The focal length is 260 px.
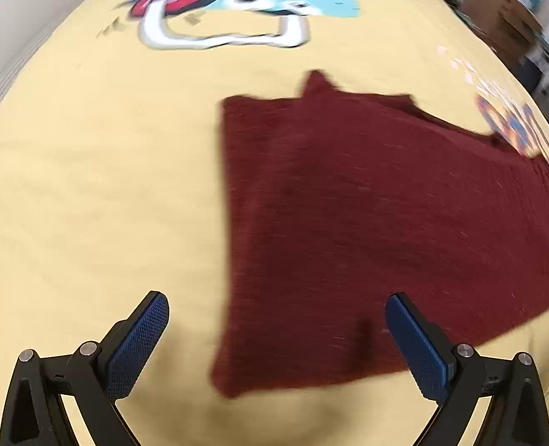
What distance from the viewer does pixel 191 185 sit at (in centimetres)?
20.1

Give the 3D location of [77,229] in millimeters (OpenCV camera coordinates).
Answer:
(-172, 7, 177)

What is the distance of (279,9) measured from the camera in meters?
0.33

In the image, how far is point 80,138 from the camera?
206 millimetres

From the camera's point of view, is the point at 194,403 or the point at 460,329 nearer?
the point at 194,403

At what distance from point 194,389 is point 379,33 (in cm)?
54.6

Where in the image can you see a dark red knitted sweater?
(378, 221)

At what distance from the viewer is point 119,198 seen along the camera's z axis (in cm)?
19.1

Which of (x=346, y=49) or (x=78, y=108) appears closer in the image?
(x=78, y=108)

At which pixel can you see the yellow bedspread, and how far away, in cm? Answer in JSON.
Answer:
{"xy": [84, 196], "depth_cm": 18.8}

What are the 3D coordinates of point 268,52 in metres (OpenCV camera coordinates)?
(-0.008, -0.211, 0.270)

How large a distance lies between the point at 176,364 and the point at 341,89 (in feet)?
1.01

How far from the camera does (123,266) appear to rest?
17.4 cm

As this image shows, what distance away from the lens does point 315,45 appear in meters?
0.29

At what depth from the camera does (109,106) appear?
22.3 cm

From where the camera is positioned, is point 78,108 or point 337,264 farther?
point 78,108

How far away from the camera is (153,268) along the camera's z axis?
176 millimetres

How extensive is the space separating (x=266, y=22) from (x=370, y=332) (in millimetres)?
410
